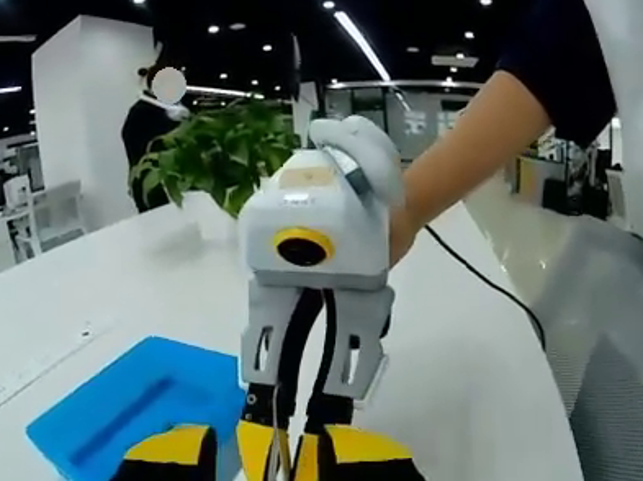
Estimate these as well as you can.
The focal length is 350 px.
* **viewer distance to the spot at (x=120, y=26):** 102in.
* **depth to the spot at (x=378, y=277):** 7in.
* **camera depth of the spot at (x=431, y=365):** 13in.
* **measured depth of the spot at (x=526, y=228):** 158in.
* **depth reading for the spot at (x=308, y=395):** 12in.
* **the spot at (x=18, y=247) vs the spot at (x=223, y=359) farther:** The spot at (x=18, y=247).
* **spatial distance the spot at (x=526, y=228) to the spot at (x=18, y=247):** 214in.
